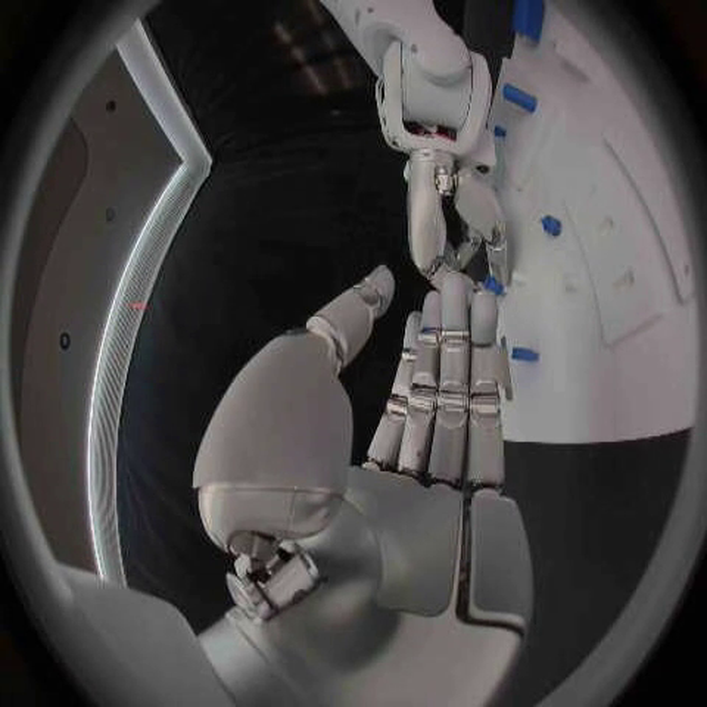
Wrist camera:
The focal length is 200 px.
Prompt: point (364,239) further than 40 cm from cam
Answer in JSON.
Response: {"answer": true}

Prompt: Is the distance from the camera to point (367,130) smaller than the distance from the camera to point (520,489)? Answer in JSON.
Response: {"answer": false}

Prompt: Depth of point (234,299) from the viewer? [centimeters] No need to be exact. Answer in JSON.
Response: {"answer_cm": 76}

